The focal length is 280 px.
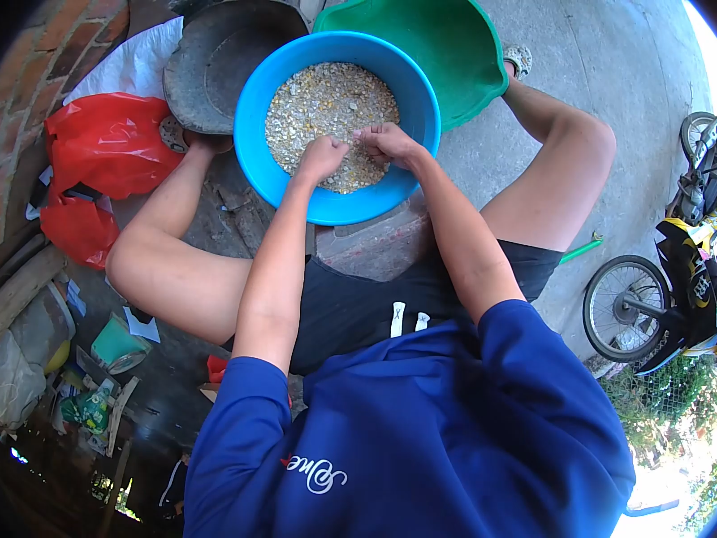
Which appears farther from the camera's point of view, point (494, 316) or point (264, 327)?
point (264, 327)

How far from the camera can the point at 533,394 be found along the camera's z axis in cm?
18.0

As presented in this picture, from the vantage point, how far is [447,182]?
0.398 m

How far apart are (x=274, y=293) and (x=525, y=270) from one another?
0.347m

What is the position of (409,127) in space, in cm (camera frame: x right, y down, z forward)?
(10.8, -30.3, 52.9)

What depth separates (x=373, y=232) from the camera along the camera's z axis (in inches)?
19.32

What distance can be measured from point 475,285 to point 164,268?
1.364ft

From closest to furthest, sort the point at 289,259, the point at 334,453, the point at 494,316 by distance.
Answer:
the point at 334,453, the point at 494,316, the point at 289,259

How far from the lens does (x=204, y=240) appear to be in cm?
91.0

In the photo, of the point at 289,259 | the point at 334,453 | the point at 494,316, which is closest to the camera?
the point at 334,453

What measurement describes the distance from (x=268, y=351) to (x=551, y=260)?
406mm

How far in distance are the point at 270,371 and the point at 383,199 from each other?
40.3 cm

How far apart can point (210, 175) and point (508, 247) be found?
841 millimetres

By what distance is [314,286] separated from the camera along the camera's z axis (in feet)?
1.366

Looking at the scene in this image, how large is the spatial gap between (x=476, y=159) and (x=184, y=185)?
84.9 cm

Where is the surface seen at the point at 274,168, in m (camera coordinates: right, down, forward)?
(-0.183, -0.217, 0.550)

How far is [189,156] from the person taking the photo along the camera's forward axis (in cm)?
51.3

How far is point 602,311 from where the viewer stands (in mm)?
993

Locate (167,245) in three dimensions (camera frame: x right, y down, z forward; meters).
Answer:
(-0.288, -0.037, 0.342)

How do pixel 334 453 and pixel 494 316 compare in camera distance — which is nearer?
pixel 334 453

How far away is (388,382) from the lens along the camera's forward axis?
0.881 feet

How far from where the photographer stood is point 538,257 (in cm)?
34.0
